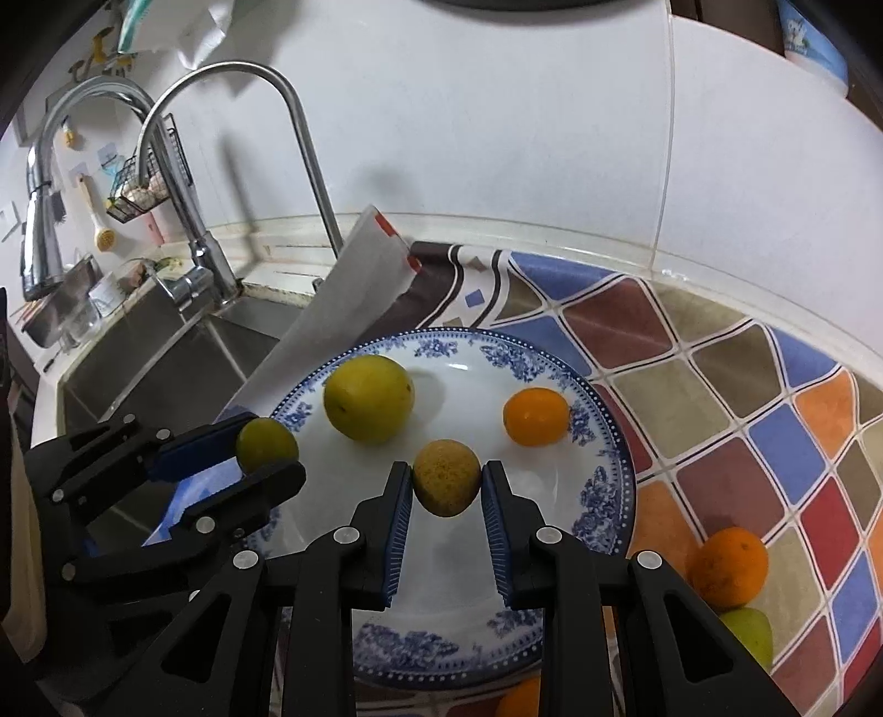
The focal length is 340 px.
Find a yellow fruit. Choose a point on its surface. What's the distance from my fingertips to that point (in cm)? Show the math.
Where the fingertips would meet: at (449, 472), depth: about 12.9 cm
Yellow fruit: at (369, 391), depth: about 16.8 cm
Forward = object depth - fingertip depth = 16.8 - 12.9 = 3.9 cm
Right of the fingertips: about -4.0 cm
Down from the fingertips: about -3.0 cm
Straight-line distance = sqrt(forward^2 + right^2 + down^2) = sqrt(3.9^2 + (-4.0)^2 + (-3.0)^2) = 6.3 cm
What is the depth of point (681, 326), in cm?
20.5
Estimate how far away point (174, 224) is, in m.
0.548
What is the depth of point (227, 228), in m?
0.438
